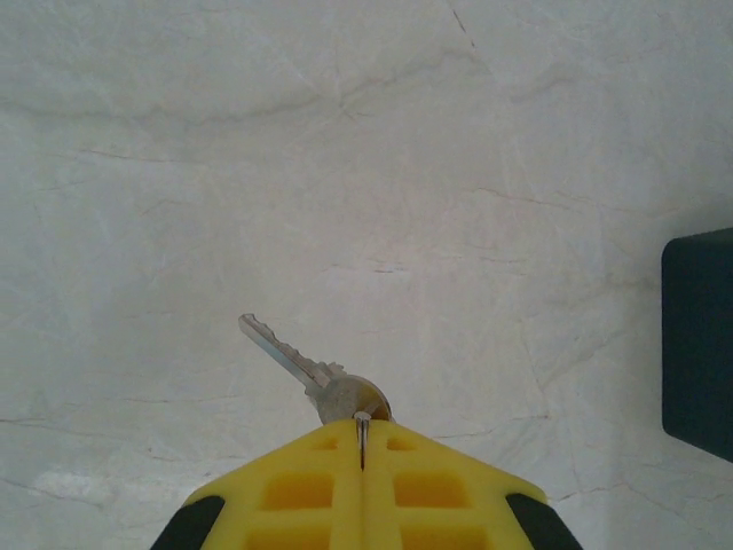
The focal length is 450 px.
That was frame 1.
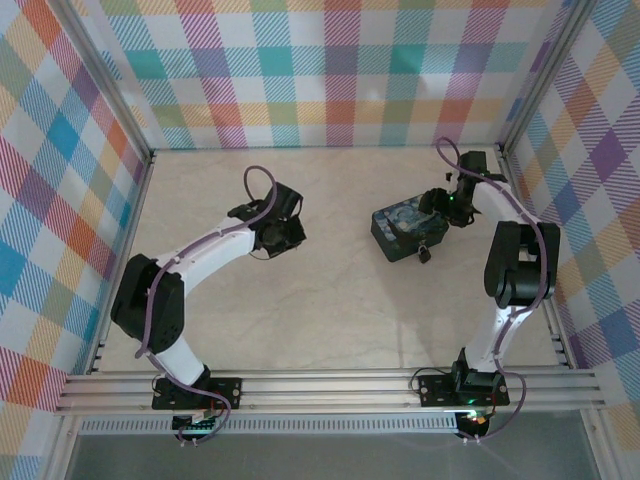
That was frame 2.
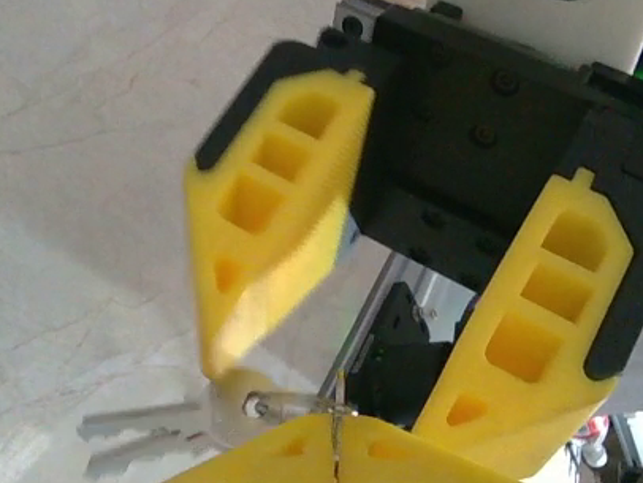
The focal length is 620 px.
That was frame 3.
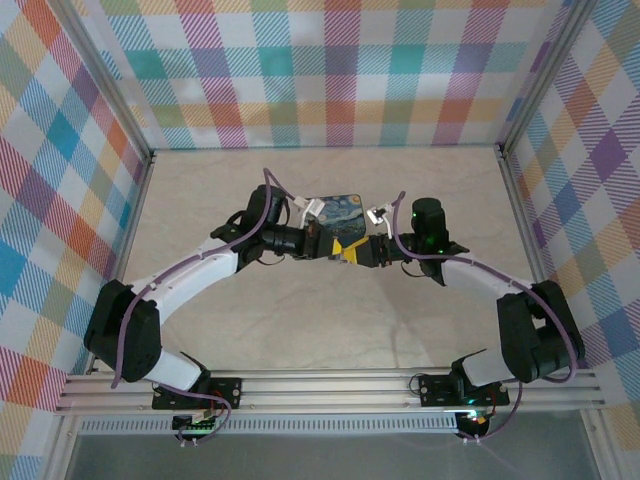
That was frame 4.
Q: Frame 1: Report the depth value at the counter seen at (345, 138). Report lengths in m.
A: It's roughly 0.185 m from the lens.
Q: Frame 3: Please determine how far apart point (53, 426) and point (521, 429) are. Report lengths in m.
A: Close to 0.240 m.
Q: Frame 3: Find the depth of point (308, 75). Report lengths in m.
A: Looks like 0.132 m.
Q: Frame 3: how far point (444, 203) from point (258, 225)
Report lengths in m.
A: About 0.058 m apart.
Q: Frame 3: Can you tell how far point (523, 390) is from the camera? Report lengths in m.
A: The camera is 0.103 m from point (523, 390).
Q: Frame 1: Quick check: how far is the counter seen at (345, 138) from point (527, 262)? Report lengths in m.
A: Around 0.110 m.
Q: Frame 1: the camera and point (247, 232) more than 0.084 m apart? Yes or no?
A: yes
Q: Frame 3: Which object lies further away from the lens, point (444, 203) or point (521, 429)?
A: Farther: point (444, 203)
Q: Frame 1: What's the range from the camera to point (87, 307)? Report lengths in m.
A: Around 0.159 m.
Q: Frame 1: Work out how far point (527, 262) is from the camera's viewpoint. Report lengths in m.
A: That's 0.225 m.
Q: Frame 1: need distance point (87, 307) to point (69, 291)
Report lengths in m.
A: Estimated: 0.008 m.
